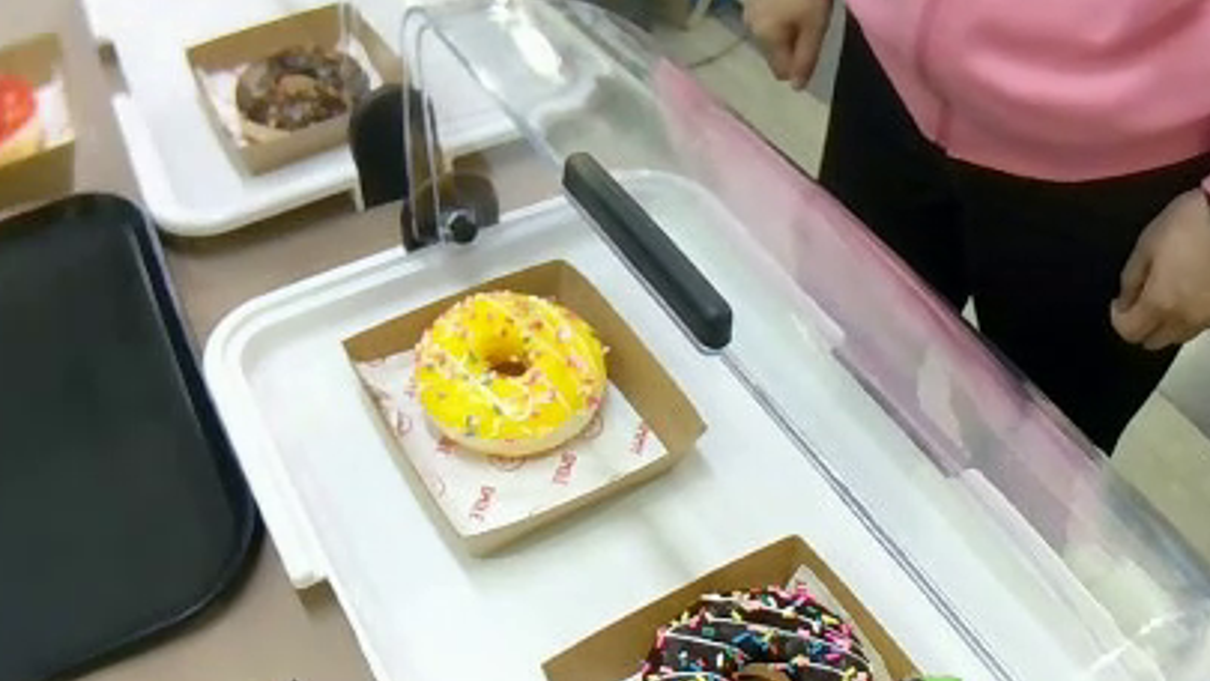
Q: What distance is the yellow donut from the camera at, in inches? Round it.
A: About 21 inches
Q: Can I get the width of the yellow donut, in inches? Round it.
A: About 4 inches
